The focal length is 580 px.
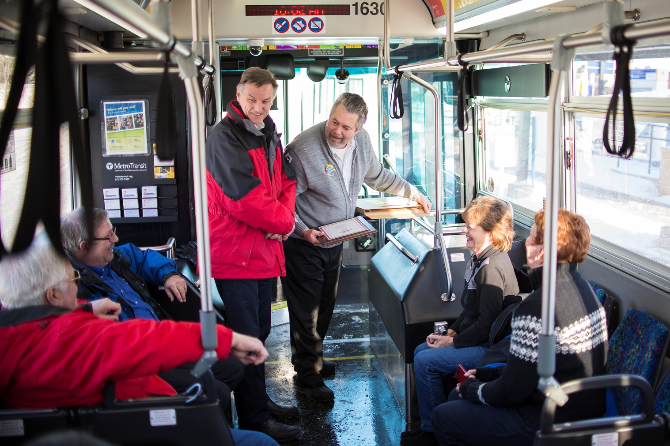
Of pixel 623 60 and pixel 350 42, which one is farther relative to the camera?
pixel 350 42

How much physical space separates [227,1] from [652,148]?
10.7 feet

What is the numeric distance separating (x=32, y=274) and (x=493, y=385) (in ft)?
5.63

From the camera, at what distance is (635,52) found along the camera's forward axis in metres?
2.88

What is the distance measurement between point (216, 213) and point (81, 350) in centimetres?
141

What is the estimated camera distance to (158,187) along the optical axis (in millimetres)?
4812

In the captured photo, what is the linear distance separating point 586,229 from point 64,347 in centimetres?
192

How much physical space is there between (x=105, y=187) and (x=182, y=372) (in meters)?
2.58

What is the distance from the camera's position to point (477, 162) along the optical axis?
17.1 feet

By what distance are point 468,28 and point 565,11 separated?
4.17 ft

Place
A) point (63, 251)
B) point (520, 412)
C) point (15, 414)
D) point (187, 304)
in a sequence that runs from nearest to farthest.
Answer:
point (63, 251), point (15, 414), point (520, 412), point (187, 304)

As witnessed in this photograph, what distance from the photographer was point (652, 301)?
2846 mm

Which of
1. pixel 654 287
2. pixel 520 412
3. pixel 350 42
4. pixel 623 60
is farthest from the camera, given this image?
pixel 350 42

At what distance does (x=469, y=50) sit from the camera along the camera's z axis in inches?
190

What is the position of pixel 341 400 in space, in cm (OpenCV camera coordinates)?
(4, 116, 375)

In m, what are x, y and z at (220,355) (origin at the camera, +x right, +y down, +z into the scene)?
(-0.37, 0.43, 1.85)

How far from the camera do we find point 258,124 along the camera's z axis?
3094 millimetres

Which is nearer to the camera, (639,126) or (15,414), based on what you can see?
(15,414)

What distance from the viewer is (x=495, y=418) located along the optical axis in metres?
2.25

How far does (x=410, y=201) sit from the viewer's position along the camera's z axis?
4.11 metres

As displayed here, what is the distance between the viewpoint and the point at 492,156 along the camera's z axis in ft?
16.3

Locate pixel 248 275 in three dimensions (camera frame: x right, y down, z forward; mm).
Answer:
(-469, 287, 3121)

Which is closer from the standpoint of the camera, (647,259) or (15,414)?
(15,414)
